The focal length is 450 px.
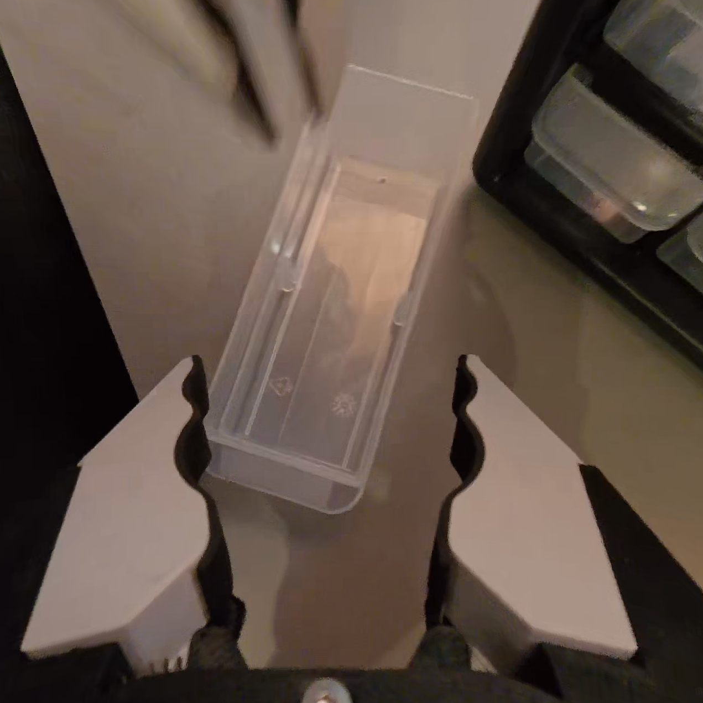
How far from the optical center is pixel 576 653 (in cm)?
5.6

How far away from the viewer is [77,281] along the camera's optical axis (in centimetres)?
19.2

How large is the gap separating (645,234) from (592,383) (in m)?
0.057

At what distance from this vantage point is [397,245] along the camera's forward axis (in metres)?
0.196

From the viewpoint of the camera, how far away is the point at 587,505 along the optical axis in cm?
7.9

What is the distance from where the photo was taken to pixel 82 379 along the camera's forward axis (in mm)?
180

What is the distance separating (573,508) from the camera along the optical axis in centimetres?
7.9

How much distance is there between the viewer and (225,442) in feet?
0.532

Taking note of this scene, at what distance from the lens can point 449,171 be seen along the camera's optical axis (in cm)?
20.6

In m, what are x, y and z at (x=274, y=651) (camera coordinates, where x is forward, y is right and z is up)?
(0.151, -0.029, -0.112)

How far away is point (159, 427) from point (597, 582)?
8.7 centimetres

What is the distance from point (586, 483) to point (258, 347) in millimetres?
129

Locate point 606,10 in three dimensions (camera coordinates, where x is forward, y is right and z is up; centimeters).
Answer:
(13.2, 6.6, 8.8)

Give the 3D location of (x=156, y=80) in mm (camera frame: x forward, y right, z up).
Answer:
(215, -90, 121)

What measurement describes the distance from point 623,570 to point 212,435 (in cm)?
13.4

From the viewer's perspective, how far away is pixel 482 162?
18.6 centimetres
